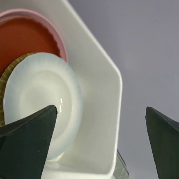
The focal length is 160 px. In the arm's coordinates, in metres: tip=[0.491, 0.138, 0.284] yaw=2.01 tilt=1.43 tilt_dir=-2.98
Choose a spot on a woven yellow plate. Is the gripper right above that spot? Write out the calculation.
Woven yellow plate: at (0, 89)
Where the gripper would land: (0, 122)
Offset right in the image ≈ -0.014 m
Offset up in the image ≈ 0.042 m
Image right, in the arm's axes = (cos(yaw), sin(yaw)) = (cos(2.01), sin(2.01)) = (-0.425, 0.905)
Image up, in the arm's axes = (-sin(yaw), cos(yaw)) = (-0.905, -0.425)
Move = offset right × image right + offset up × image up = -0.014 × (-0.425, 0.905) + 0.042 × (-0.905, -0.425) = (-0.032, -0.031) m
New position = tip + move = (0.491, 0.138) + (-0.032, -0.031) = (0.459, 0.107) m
Length of the move = √((-0.032)² + (-0.031)²) = 0.045 m
Lined up (within 0.02 m)? 0.045 ≥ 0.02, so no
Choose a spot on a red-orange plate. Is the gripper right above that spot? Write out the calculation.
Red-orange plate: at (13, 40)
Where the gripper would land: (0, 122)
Offset right in the image ≈ -0.013 m (measured in the arm's xy plane; from this camera angle, the point appears right of the landing spot)
Offset up in the image ≈ 0.129 m
Image right, in the arm's axes = (cos(yaw), sin(yaw)) = (cos(2.01), sin(2.01)) = (-0.425, 0.905)
Image up, in the arm's axes = (-sin(yaw), cos(yaw)) = (-0.905, -0.425)
Move = offset right × image right + offset up × image up = -0.013 × (-0.425, 0.905) + 0.129 × (-0.905, -0.425) = (-0.111, -0.067) m
New position = tip + move = (0.491, 0.138) + (-0.111, -0.067) = (0.380, 0.071) m
Length of the move = √((-0.111)² + (-0.067)²) = 0.130 m
Lined up (within 0.02 m)? 0.130 ≥ 0.02, so no
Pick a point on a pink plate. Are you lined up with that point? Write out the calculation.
Pink plate: at (21, 11)
Where the gripper would land: (0, 122)
Offset right in the image ≈ -0.028 m (measured in the arm's xy plane; from this camera angle, the point appears right of the landing spot)
Offset up in the image ≈ 0.162 m
Image right, in the arm's axes = (cos(yaw), sin(yaw)) = (cos(2.01), sin(2.01)) = (-0.425, 0.905)
Image up, in the arm's axes = (-sin(yaw), cos(yaw)) = (-0.905, -0.425)
Move = offset right × image right + offset up × image up = -0.028 × (-0.425, 0.905) + 0.162 × (-0.905, -0.425) = (-0.135, -0.094) m
New position = tip + move = (0.491, 0.138) + (-0.135, -0.094) = (0.356, 0.044) m
Length of the move = √((-0.135)² + (-0.094)²) = 0.165 m
Lined up (within 0.02 m)? 0.165 ≥ 0.02, so no
